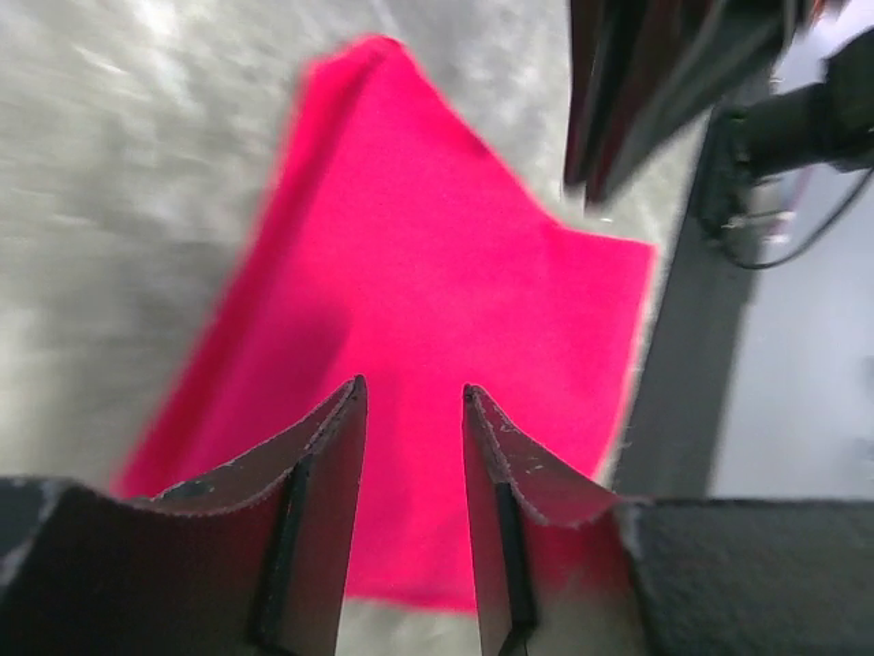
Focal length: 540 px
1. The gripper must shift which way to line up with the folded t-shirt seen at (451, 274), left or right? Reply in plain English.
The lateral correction needed for the folded t-shirt seen at (451, 274) is to the right.
2. Work out how far the folded t-shirt seen at (451, 274) is from the camera's viewpoint. Roughly is fine. Reply in plain English.
In camera coordinates, the folded t-shirt seen at (451, 274) has a depth of 251 mm.
